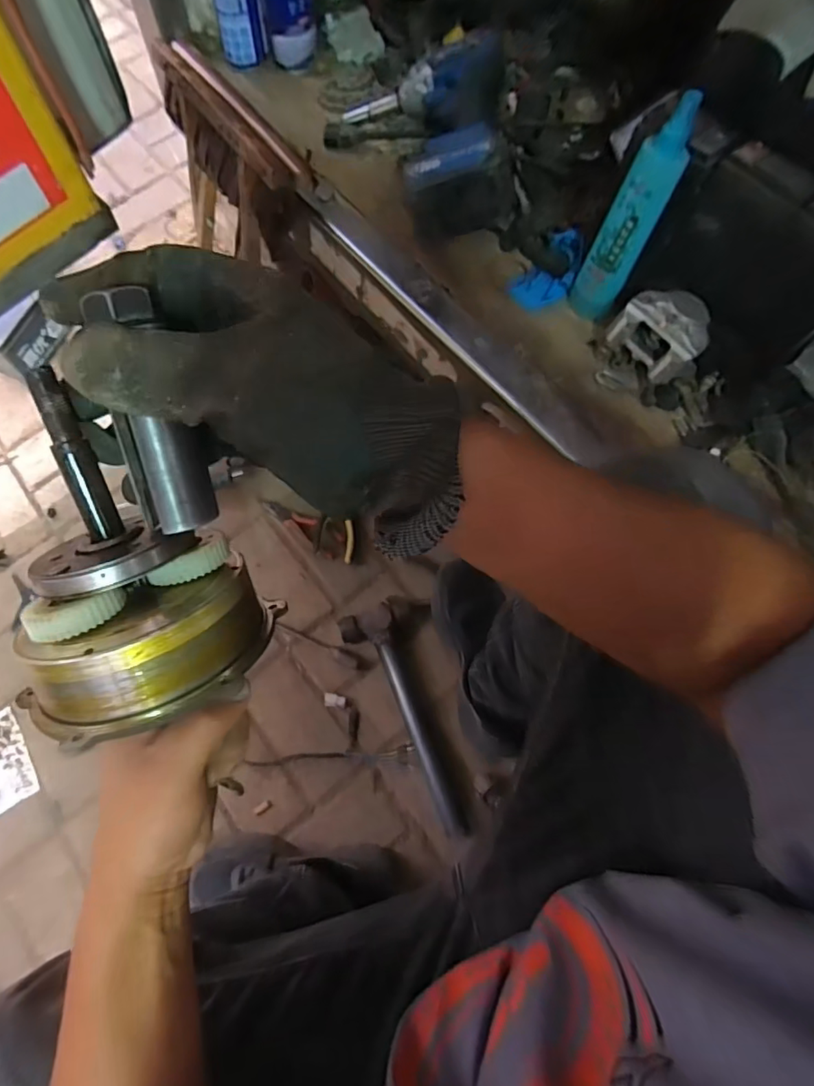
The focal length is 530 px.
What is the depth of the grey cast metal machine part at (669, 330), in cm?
53.2
